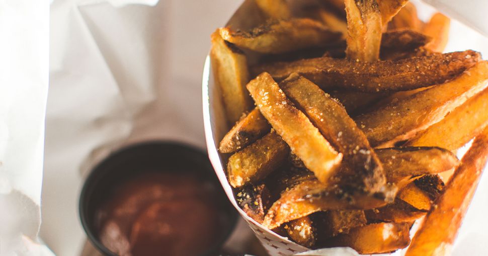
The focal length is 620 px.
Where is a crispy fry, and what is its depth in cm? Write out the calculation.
Pixel: (376, 72)
Endpoints: (255, 72), (478, 58)
Size in the image = sqrt((478 - 255)**2 + (72 - 58)**2) = 223 px
Real size ~ 8.5 cm
Distance = focal length * real size / size in the image = 620 * 8.5 / 223 = 23.6 cm
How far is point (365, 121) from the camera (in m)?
0.23
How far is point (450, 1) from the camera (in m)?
0.25
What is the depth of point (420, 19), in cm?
29.5
